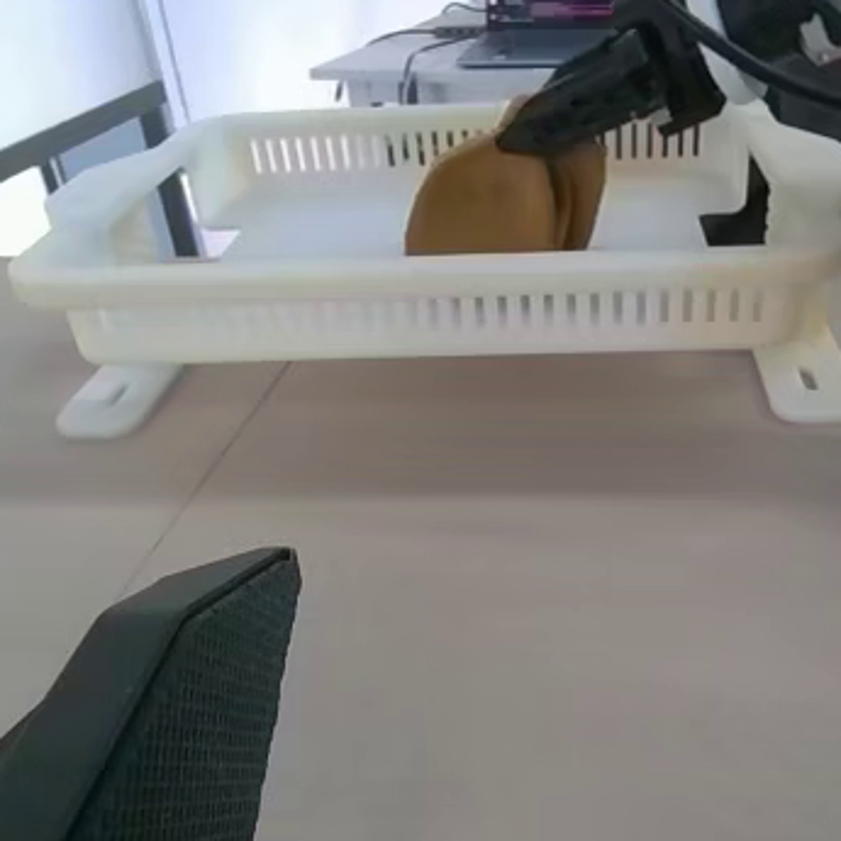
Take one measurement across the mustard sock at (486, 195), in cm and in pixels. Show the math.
Actual size ≈ 8.8 cm
Opposite edges: (415, 195), (600, 195)
Size in the image = 600 − 415 = 185 px
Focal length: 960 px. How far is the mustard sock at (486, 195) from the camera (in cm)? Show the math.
Depth = focal length × actual size / size in the image = 960 × 8.8 / 185 = 45.7 cm
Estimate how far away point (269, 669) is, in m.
0.094
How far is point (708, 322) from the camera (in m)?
0.370
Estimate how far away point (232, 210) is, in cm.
58.5
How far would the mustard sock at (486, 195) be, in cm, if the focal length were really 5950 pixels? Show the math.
Depth = focal length × actual size / size in the image = 5950 × 8.8 / 185 = 283.0 cm
